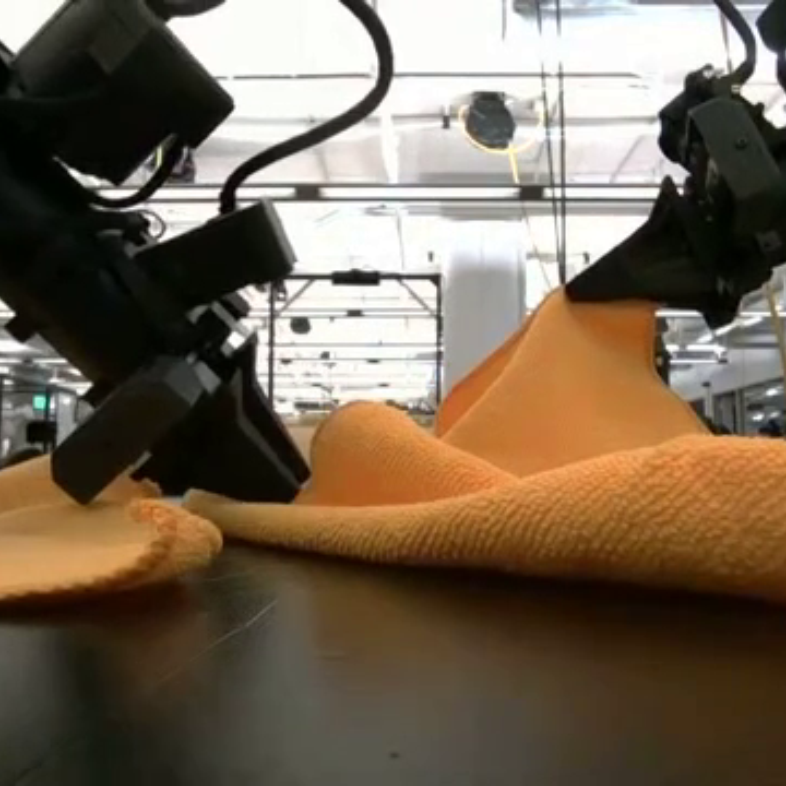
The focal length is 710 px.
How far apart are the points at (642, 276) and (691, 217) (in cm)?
3.8
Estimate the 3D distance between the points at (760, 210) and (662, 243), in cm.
8.1
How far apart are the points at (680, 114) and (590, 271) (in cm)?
10.3
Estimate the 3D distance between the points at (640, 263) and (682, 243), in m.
0.023
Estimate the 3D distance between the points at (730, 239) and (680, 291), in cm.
7.3
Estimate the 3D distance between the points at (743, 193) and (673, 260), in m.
0.079
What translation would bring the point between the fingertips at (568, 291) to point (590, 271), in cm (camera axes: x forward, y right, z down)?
-1.0, 1.0, -1.0
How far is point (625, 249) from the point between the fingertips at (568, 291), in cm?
3.9
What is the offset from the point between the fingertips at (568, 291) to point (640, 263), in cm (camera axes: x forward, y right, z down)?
-2.4, 3.4, -1.2
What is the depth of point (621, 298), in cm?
40.1
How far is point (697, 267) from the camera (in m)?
0.360
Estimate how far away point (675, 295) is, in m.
0.395
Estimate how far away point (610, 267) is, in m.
0.393
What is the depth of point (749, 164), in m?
0.298
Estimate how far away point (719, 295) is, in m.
0.464
